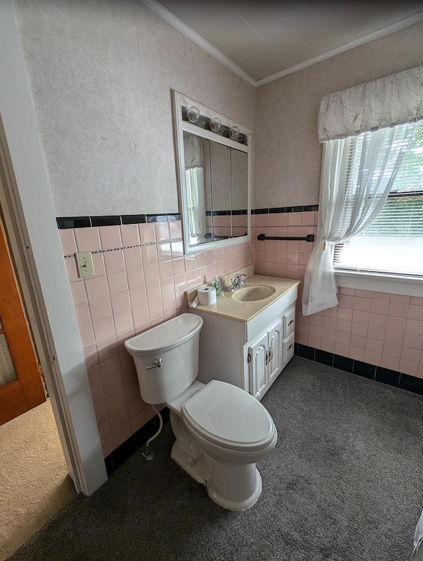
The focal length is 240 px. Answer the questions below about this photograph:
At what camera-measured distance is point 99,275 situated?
46.3 inches

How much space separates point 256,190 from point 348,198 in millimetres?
783

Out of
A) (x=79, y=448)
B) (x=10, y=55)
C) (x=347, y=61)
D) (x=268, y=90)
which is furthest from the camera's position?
(x=268, y=90)

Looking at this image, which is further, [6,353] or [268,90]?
[268,90]

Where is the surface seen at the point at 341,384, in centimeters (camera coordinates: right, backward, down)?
(107, -198, 86)

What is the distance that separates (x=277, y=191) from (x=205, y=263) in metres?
0.96

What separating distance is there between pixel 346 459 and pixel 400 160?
1.87m

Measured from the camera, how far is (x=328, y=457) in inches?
55.6

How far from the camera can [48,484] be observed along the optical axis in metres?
1.35

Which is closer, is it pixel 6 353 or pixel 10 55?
pixel 10 55

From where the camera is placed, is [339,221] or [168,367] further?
[339,221]

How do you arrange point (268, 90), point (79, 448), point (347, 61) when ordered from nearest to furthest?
point (79, 448) < point (347, 61) < point (268, 90)

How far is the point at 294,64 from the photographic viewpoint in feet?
5.91

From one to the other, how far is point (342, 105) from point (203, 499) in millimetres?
2550

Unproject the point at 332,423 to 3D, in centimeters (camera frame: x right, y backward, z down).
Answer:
(82, -163, 97)

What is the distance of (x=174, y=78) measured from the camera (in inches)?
55.4

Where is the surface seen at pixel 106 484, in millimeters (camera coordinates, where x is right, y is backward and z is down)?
(-576, -1322, 1124)

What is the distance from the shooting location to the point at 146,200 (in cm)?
134

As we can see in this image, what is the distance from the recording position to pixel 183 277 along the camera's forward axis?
1.63 m

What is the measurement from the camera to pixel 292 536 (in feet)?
3.51

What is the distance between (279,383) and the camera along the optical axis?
2.02 metres

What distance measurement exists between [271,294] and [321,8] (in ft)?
5.61

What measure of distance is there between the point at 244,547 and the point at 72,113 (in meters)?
2.00
